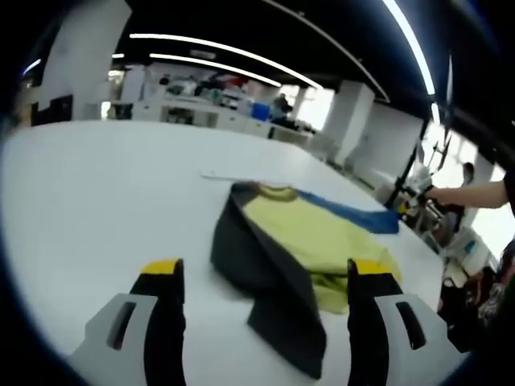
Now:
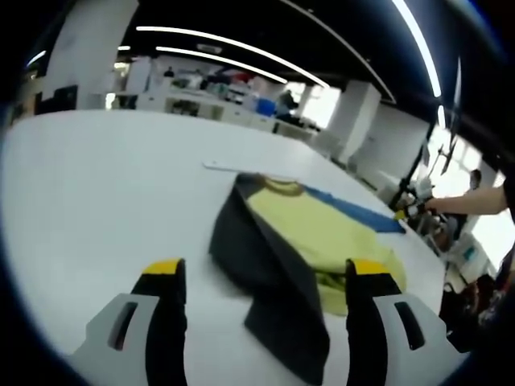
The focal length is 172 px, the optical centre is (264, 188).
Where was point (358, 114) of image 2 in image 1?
[352, 114]
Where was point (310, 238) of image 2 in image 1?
[305, 242]
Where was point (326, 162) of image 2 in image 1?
[321, 165]
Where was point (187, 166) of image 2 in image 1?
[185, 176]
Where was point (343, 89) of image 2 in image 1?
[336, 90]
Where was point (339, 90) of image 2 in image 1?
[333, 91]
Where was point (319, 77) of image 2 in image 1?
[312, 79]
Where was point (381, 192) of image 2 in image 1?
[378, 191]
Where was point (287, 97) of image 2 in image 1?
[282, 101]
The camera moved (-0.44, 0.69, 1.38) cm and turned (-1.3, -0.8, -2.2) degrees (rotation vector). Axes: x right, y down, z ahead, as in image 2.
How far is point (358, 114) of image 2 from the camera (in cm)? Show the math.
In image 1: (352, 114)
Lens distortion: too large to triangulate
Depth ≈ 337.4 cm
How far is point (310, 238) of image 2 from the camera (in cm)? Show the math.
In image 1: (305, 242)
Lens distortion: small
With the camera's turn undone = (305, 242) rotated by (1.3, 0.8, 2.2) degrees = (305, 239)
Shift in x = 305 − 310 = -5 px, too small to triangulate
Depth ≈ 26.7 cm
